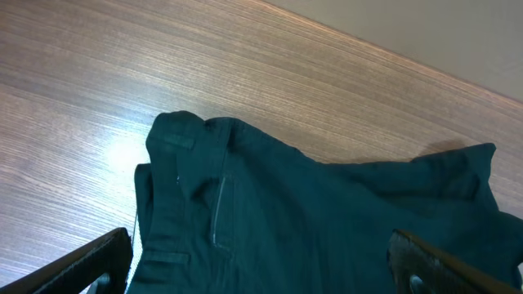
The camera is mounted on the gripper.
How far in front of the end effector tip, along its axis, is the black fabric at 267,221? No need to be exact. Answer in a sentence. Along the gripper's pointing direction, the black fabric at 267,221 lies ahead of the fingertips by 0.18 meters.
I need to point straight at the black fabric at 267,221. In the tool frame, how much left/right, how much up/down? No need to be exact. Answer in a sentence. To line the gripper up with the black fabric at 267,221 in its own frame, it should move 0.01 meters right and 0.15 meters down.
